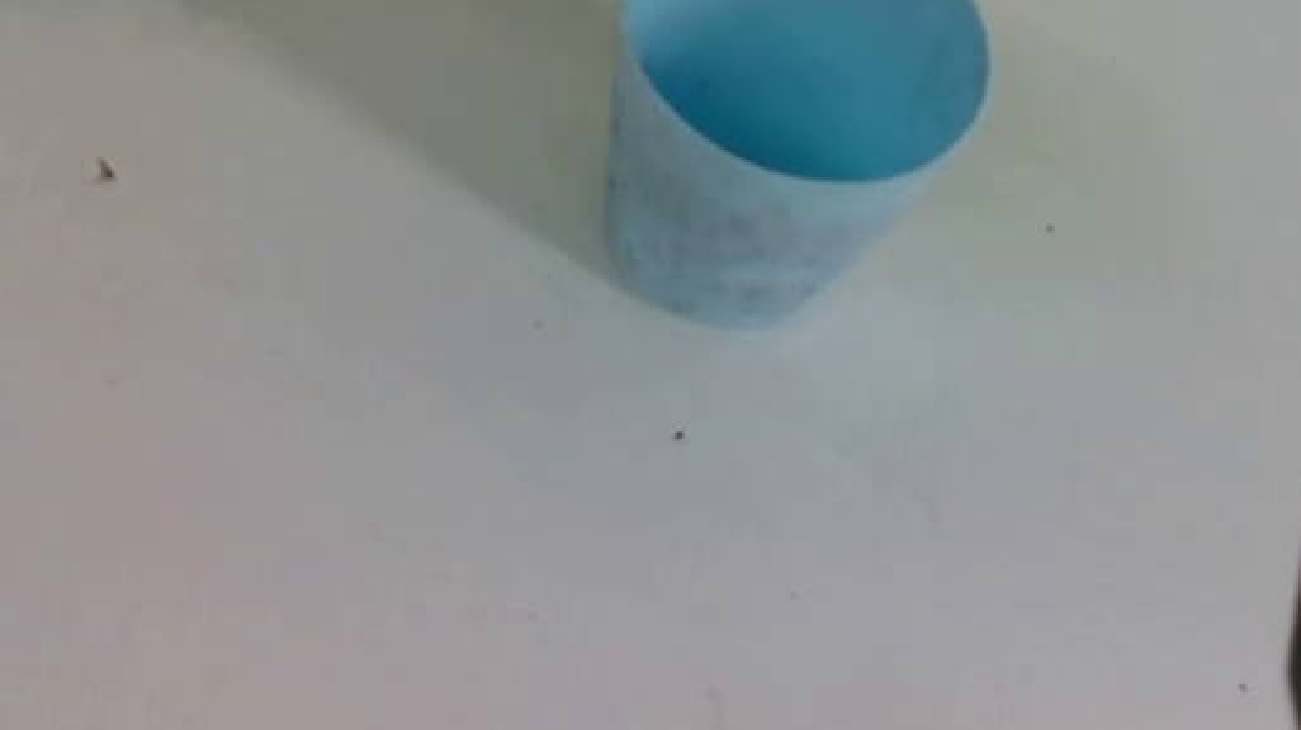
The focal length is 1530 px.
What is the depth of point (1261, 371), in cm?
39.2
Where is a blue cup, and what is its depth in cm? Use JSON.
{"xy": [802, 46], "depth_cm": 35.4}
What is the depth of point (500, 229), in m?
0.360
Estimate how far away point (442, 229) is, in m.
0.356
